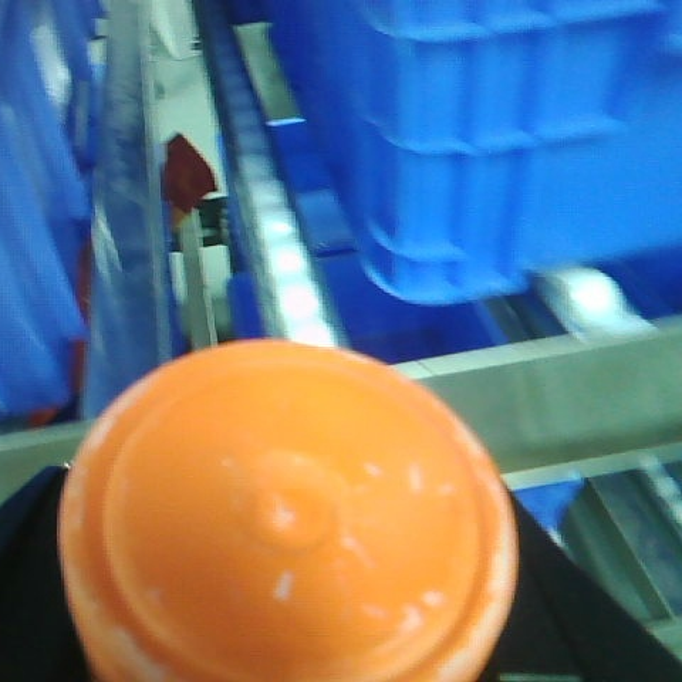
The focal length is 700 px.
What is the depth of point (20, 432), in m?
0.294
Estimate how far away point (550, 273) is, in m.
0.369
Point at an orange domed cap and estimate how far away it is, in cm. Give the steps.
Location: (289, 496)
Opposite edges: (60, 510), (510, 510)
Size in pixels = 510 - 60 = 450 px
Real size: about 5.2 cm
Distance = focal length * real size / size in pixels = 700 * 5.2 / 450 = 8.1 cm
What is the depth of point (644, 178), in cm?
31.2
